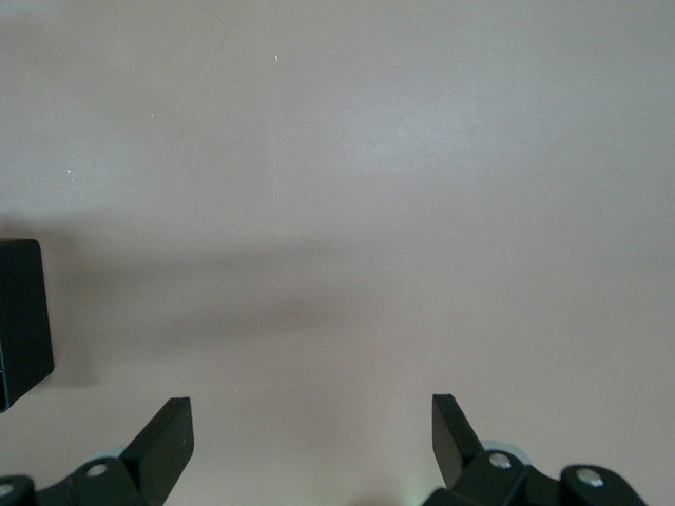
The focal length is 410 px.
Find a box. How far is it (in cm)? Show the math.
Position in the image: (21, 316)
Endpoints: (26, 239), (26, 392)
Span in pixels = 392 − 239 = 153 px
Real span ≈ 22.2 cm
Depth = focal length × real span ÷ span in pixels = 410 × 22.2 ÷ 153 = 59.5 cm
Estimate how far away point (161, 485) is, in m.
0.127
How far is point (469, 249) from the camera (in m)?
0.607
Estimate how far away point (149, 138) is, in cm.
59.4
